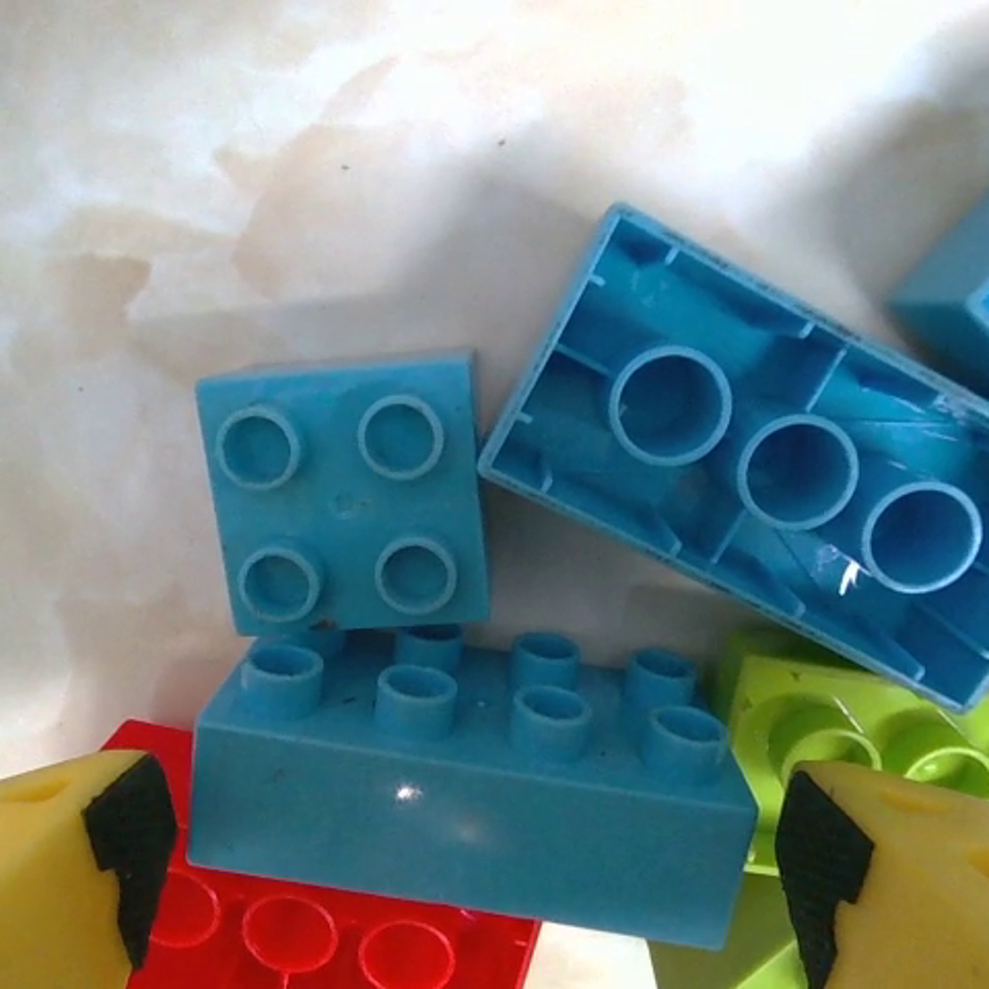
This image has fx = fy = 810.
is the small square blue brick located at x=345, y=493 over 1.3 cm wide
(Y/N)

Y

